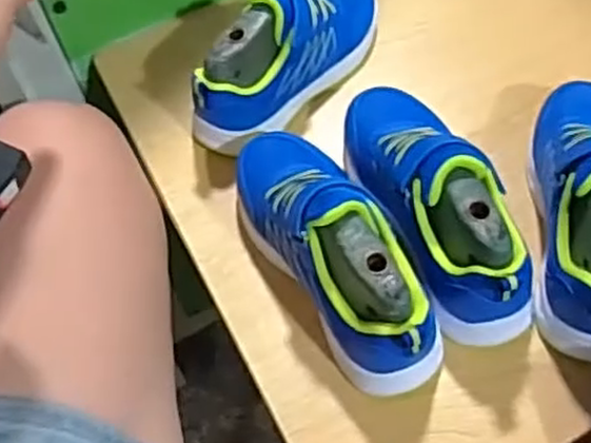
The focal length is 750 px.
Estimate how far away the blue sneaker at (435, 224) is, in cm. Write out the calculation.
Edge pixels: (368, 89), (517, 338)
Actual size across the view ≈ 19.9 cm
Size in the image = √((517 - 368)² + (338 - 89)²) = 290 px
Depth = focal length · actual size / size in the image = 750 · 19.9 / 290 = 51.5 cm
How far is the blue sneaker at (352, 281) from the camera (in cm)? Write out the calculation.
Edge pixels: (256, 135), (428, 382)
Actual size across the view ≈ 19.9 cm
Size in the image = √((428 - 256)² + (382 - 135)²) = 301 px
Depth = focal length · actual size / size in the image = 750 · 19.9 / 301 = 49.6 cm
